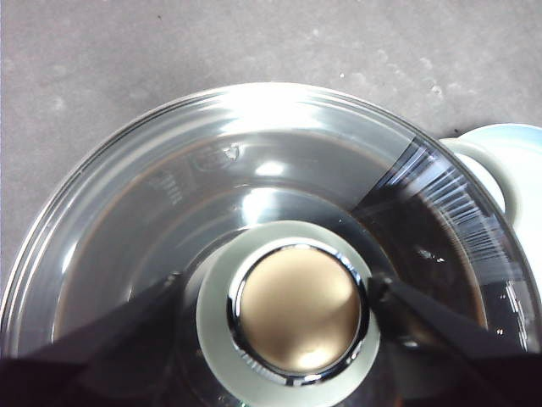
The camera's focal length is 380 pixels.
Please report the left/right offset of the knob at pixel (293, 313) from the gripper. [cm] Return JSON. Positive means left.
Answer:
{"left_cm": -0.5}
